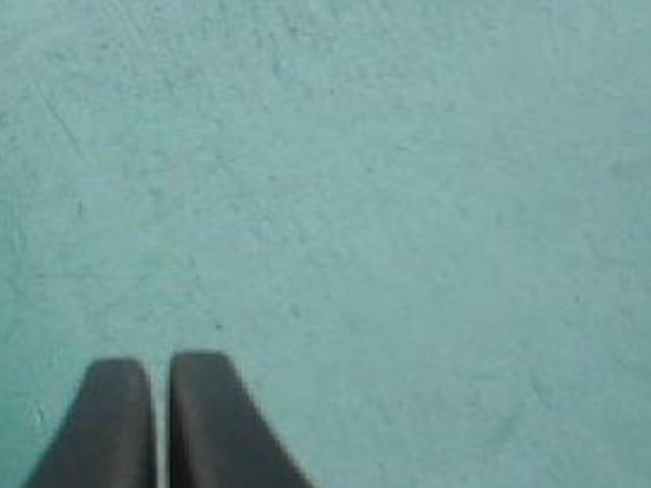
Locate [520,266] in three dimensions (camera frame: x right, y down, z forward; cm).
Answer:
(6.3, 0.7, 40.7)

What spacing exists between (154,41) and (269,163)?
0.063m

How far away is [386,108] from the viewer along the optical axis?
42.2cm

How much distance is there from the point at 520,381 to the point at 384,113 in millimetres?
101

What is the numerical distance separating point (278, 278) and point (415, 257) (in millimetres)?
46

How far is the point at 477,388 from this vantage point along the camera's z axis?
0.391 m

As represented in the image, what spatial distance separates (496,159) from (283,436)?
122mm

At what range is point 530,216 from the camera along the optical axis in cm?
41.4

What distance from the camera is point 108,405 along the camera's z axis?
0.341 feet

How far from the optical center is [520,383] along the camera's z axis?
393 mm

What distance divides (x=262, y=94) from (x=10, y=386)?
13.4 cm

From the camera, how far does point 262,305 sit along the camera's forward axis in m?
0.392

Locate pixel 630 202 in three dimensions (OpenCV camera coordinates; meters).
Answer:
(0.101, -0.015, 0.420)

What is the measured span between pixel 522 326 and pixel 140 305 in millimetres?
123

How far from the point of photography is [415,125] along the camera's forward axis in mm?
421

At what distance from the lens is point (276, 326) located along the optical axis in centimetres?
39.0

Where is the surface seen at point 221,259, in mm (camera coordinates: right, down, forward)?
(-34, 5, 396)

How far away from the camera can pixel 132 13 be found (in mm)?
425
